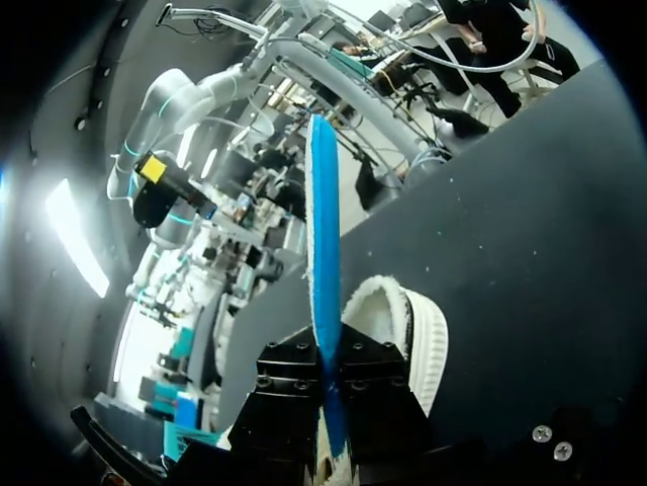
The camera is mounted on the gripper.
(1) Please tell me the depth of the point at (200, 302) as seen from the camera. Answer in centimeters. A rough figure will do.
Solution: 349
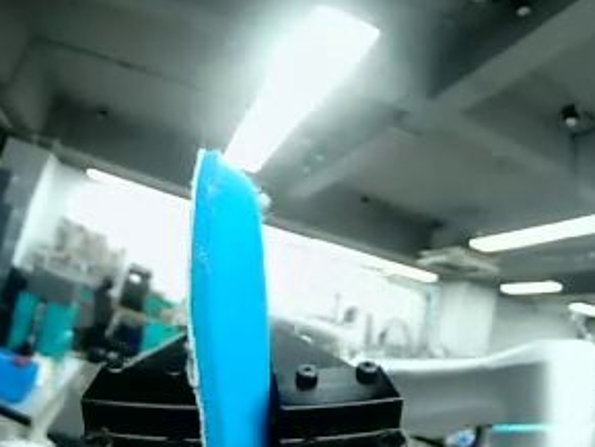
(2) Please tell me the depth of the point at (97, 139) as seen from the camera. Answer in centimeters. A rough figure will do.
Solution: 435
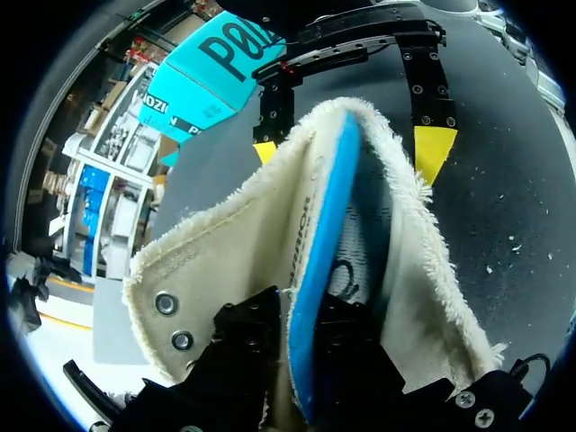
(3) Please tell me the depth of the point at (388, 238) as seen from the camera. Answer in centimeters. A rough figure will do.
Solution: 10
